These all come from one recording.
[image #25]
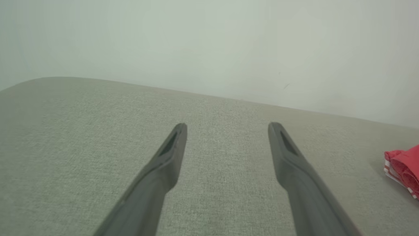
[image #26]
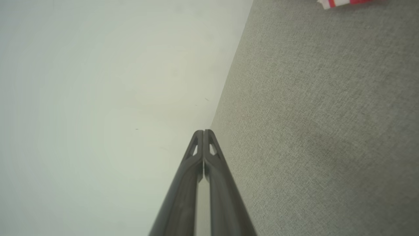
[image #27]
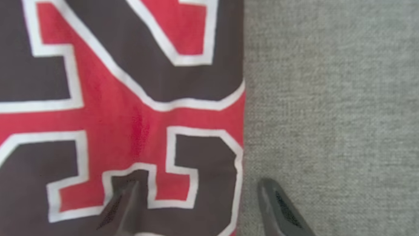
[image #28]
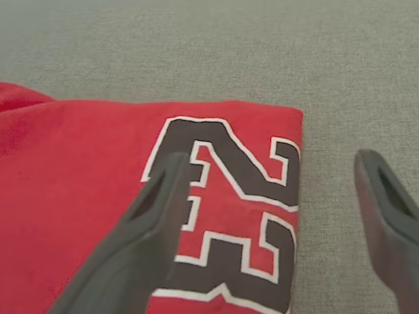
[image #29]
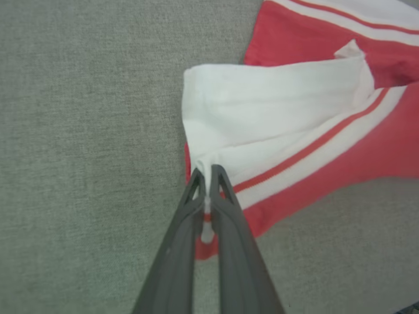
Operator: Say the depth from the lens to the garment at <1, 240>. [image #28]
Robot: 0.208 m
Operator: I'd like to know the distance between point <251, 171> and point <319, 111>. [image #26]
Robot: 0.129 m
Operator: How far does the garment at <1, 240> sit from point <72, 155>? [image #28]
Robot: 0.050 m
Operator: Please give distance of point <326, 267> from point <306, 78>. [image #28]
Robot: 0.136 m
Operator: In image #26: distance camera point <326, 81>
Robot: 0.153 m
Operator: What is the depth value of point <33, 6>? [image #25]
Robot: 0.473 m
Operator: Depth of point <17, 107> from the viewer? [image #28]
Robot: 0.244 m
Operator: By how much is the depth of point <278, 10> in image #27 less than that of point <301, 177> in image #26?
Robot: 0.066 m
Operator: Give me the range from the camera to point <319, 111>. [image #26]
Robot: 0.155 m
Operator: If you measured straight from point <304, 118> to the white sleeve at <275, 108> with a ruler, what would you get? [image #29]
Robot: 0.022 m
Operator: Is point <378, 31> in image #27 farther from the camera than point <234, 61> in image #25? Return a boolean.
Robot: False
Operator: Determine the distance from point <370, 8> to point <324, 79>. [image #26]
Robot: 0.063 m
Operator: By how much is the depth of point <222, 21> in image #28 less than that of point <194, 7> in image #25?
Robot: 0.126 m
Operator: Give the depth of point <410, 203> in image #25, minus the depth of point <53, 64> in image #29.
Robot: 0.094 m
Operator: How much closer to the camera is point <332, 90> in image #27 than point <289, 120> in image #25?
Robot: 0.259 m
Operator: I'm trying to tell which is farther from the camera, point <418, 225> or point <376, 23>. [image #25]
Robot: Point <376, 23>
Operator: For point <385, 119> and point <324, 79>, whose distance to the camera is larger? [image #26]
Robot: Point <324, 79>
